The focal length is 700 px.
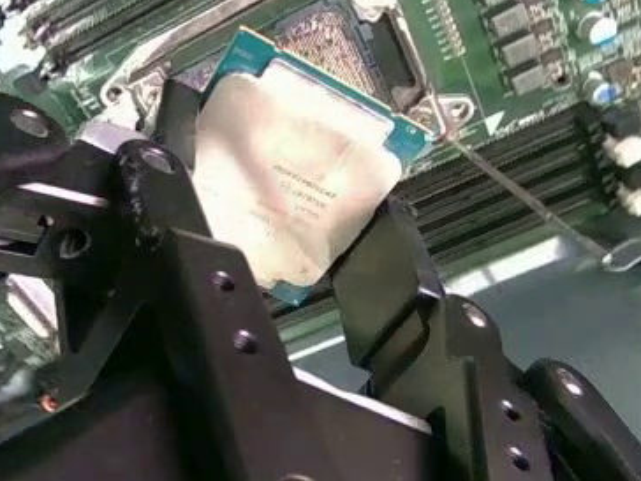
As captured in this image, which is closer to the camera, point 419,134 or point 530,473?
point 530,473

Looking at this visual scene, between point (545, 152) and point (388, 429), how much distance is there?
6.76 inches

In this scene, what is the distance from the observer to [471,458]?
0.285 ft

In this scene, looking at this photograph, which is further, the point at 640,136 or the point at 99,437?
the point at 640,136

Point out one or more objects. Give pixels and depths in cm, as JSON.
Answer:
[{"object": "cpu", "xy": [296, 185], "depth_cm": 14.5}]

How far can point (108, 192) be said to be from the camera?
106 millimetres

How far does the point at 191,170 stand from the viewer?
0.389 feet

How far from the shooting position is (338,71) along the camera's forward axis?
0.215 meters

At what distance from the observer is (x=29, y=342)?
267 mm

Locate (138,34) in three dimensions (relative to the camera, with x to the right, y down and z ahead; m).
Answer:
(-0.055, -0.062, 0.203)

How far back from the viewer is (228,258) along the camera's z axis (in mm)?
91

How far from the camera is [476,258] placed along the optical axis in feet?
0.869

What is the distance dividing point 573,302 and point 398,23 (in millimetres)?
111

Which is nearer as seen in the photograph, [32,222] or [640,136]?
[32,222]

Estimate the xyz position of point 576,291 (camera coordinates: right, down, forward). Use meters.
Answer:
(0.086, 0.017, 0.249)

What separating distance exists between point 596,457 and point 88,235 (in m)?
0.081

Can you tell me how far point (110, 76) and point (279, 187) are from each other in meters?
0.096

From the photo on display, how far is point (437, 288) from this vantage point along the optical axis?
131mm
